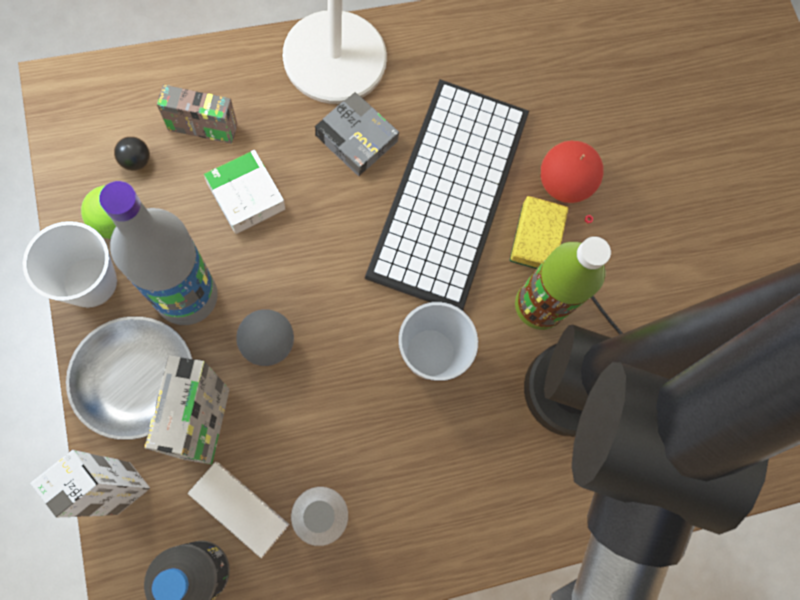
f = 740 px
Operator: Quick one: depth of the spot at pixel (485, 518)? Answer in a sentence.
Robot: The spot at pixel (485, 518) is at a depth of 34.2in.
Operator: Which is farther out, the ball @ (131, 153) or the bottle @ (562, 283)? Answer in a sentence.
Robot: For the ball @ (131, 153) versus the bottle @ (562, 283), the deeper object is the ball.
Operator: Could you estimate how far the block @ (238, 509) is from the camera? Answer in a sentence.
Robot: The camera is separated from the block @ (238, 509) by 32.3in.
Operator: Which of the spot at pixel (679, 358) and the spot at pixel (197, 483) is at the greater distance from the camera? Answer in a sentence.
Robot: Checking the spot at pixel (679, 358) against the spot at pixel (197, 483), the farther from the camera turns out to be the spot at pixel (197, 483).
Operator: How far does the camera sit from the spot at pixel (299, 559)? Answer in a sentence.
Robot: From the lens, the spot at pixel (299, 559) is about 33.1in away.
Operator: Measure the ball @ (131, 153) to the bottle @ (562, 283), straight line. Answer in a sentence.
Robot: The vector from the ball @ (131, 153) to the bottle @ (562, 283) has a length of 21.4in.
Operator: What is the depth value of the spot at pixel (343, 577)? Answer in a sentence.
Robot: From the lens, the spot at pixel (343, 577) is about 33.0in away.
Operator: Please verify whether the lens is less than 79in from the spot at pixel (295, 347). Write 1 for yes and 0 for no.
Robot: 1
